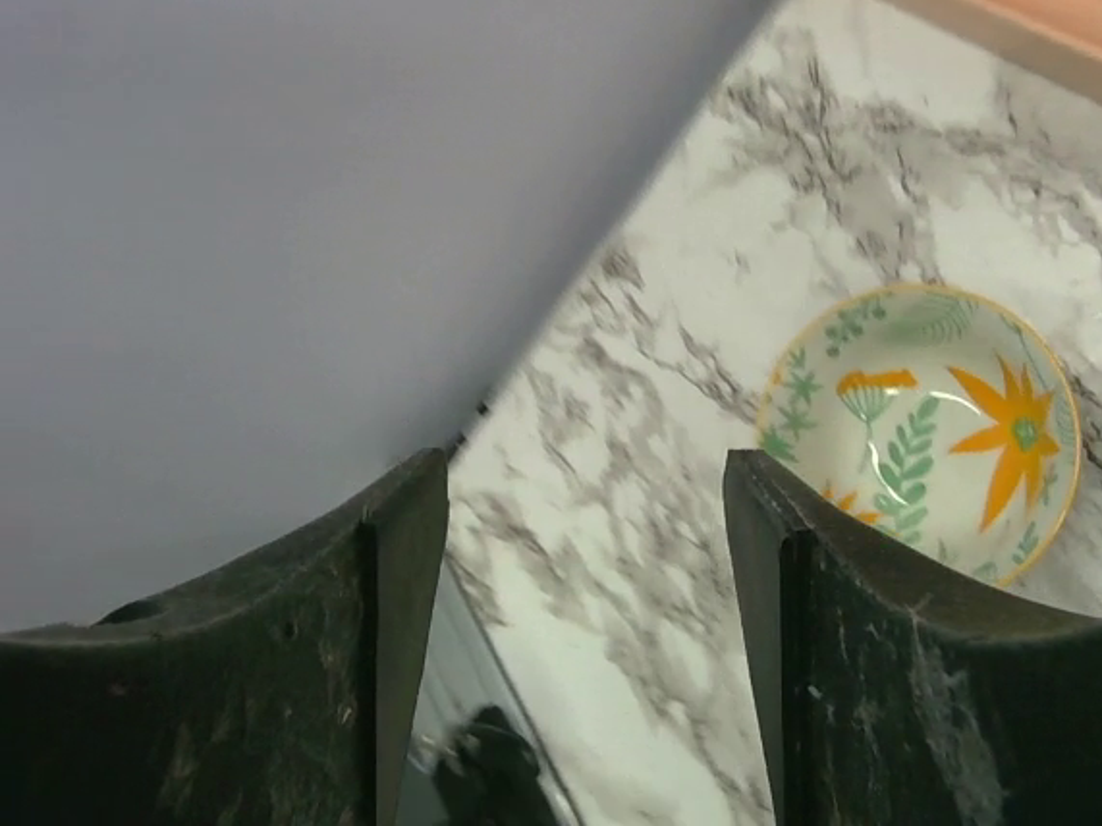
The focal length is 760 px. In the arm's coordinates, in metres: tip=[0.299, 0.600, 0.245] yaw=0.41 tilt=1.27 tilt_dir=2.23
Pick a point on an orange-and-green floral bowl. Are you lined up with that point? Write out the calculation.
Orange-and-green floral bowl: pixel (919, 406)
Going straight down, the gripper lands at: (923, 531)
Offset right in the image ≈ 0.005 m
Offset up in the image ≈ 0.051 m
Image right, in the arm's axes = (cos(yaw), sin(yaw)) = (cos(0.41), sin(0.41)) = (0.917, 0.399)
Image up, in the arm's axes = (-sin(yaw), cos(yaw)) = (-0.399, 0.917)
Move = offset right × image right + offset up × image up = 0.005 × (0.917, 0.399) + 0.051 × (-0.399, 0.917) = (-0.016, 0.049) m
Goal = tip + move = (0.299, 0.600) + (-0.016, 0.049) = (0.283, 0.649) m
Distance to move = √((-0.016)² + 0.049²) = 0.052 m
Lined up (within 0.02 m)? 0.052 ≥ 0.02, so no
